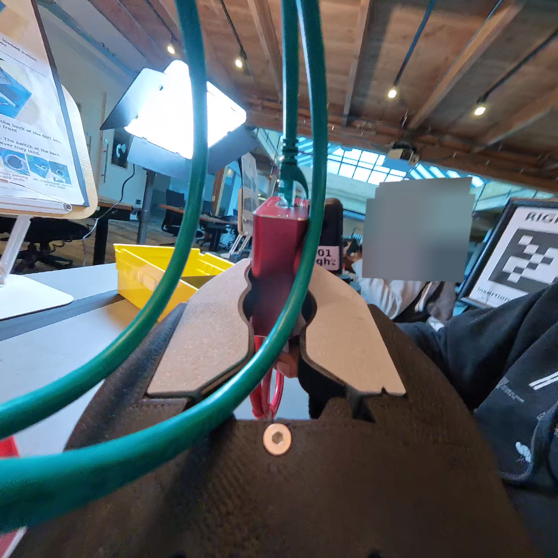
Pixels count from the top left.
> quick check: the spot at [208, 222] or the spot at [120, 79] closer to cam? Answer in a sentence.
The spot at [208, 222] is closest.
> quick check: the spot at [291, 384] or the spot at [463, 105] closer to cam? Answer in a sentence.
The spot at [291, 384] is closest.
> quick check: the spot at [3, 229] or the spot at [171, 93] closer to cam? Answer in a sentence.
The spot at [171, 93] is closest.
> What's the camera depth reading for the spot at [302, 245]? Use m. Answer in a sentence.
It's 0.10m away.
